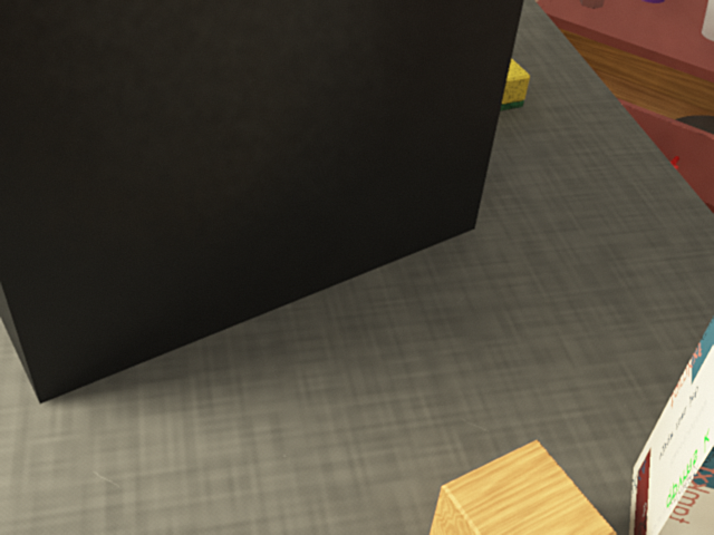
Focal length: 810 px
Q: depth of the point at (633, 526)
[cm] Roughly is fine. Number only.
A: 39
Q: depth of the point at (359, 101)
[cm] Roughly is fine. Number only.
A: 43
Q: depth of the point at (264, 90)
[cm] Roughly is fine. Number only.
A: 39
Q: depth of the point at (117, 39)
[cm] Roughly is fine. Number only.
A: 33
